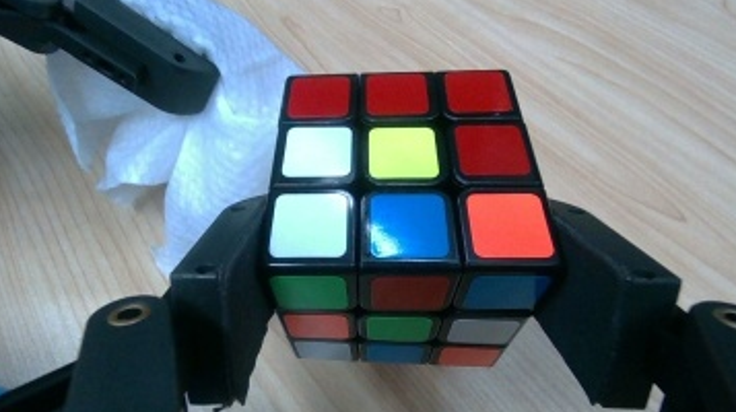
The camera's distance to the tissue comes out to 14 cm.
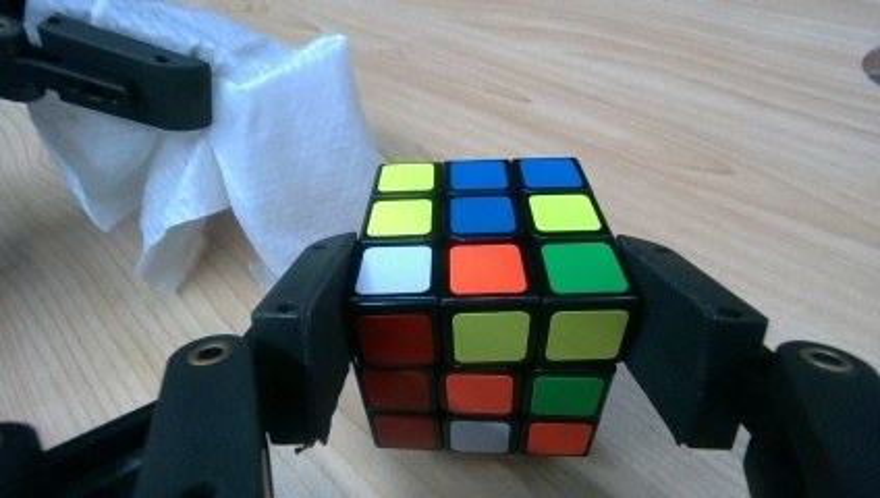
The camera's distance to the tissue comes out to 15 cm.
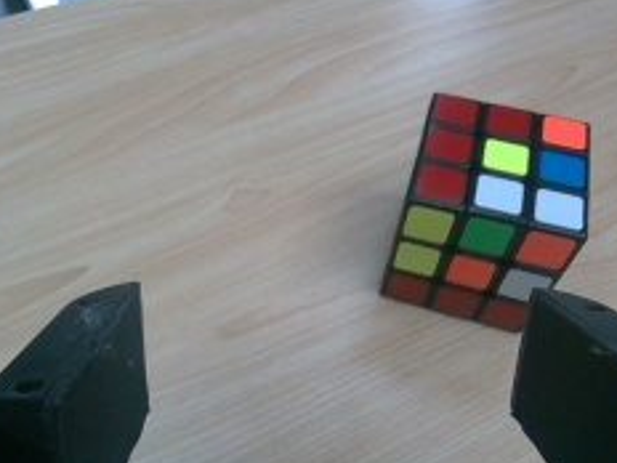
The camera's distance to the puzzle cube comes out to 18 cm.
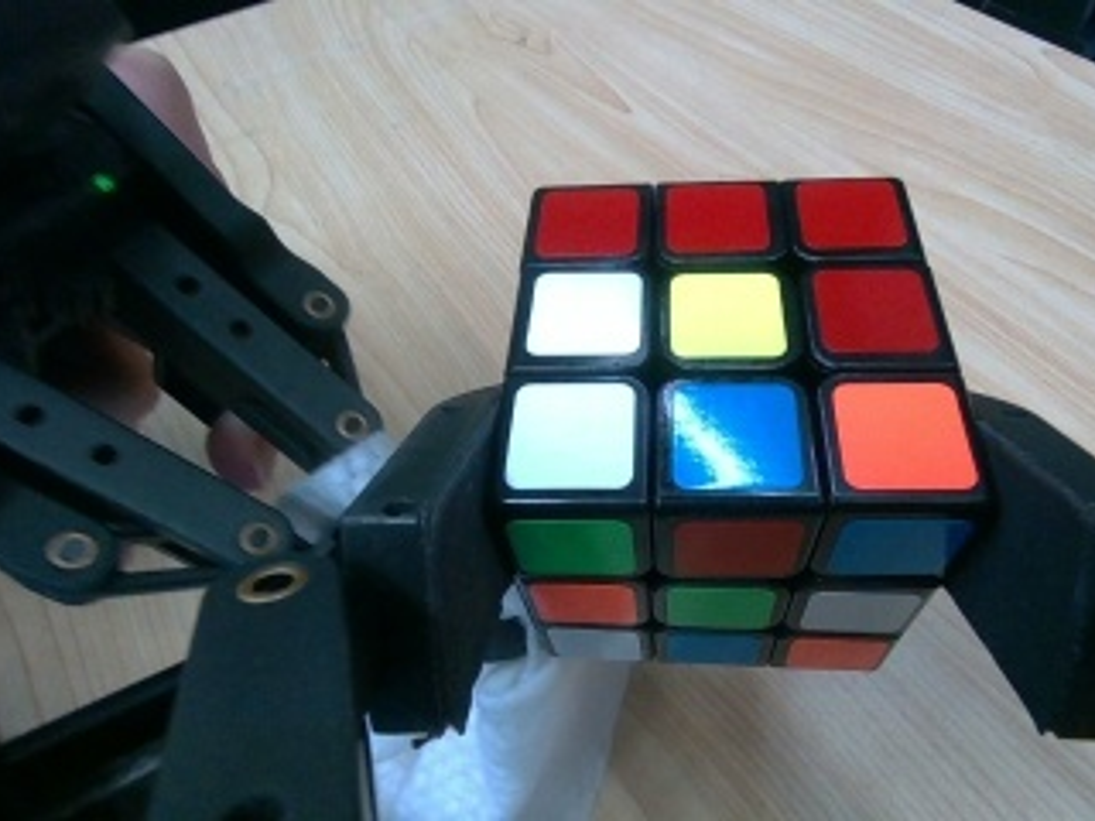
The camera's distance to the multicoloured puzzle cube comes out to 7 cm.
